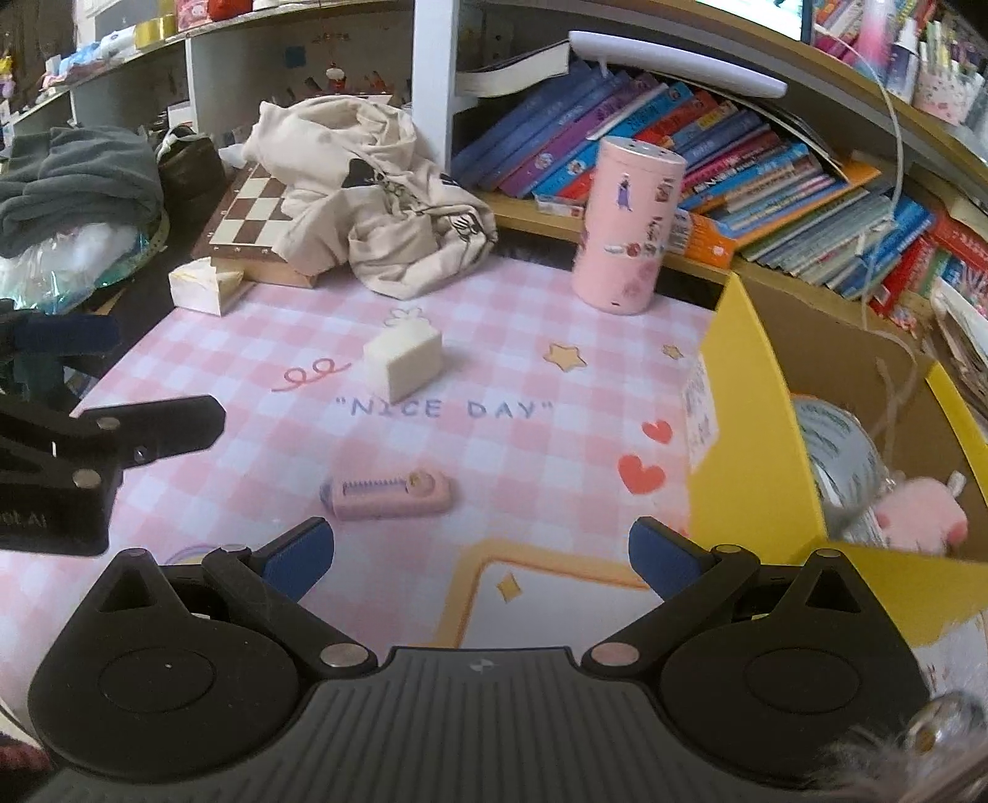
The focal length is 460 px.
Q1. Which one is more distant from the lens: the pink utility knife or the yellow box?
A1. the pink utility knife

Q2. Width of the cream block greater than 40 mm? (yes/no)
A2. yes

